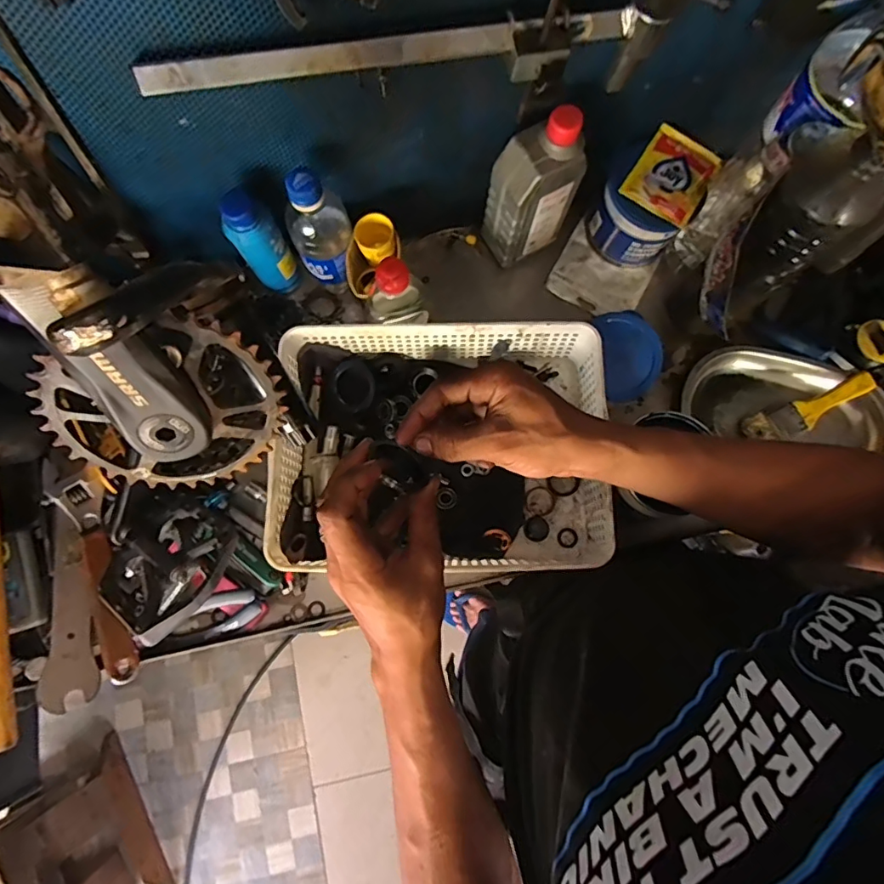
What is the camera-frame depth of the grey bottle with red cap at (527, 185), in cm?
53.9
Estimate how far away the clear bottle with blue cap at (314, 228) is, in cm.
52.8
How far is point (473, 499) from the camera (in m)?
0.495
